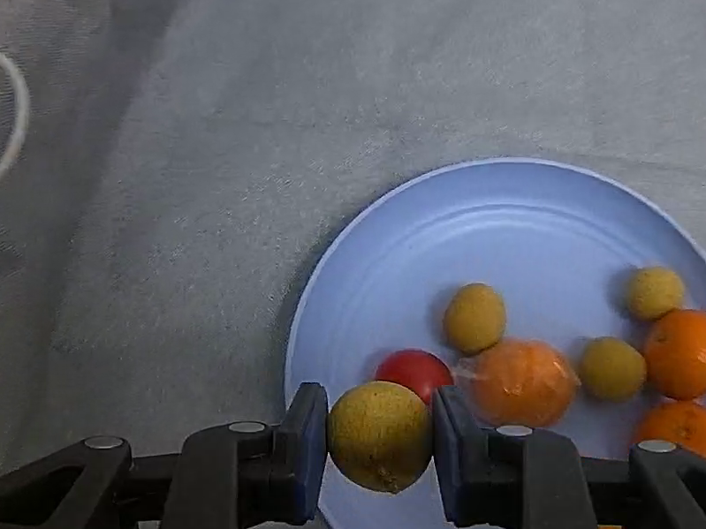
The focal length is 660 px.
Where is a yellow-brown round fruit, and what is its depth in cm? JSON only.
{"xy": [379, 425], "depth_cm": 12.8}
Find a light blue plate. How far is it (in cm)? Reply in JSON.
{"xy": [550, 234], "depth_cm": 29.5}
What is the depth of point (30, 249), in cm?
21.5
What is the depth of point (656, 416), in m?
0.245
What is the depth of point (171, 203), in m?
0.295
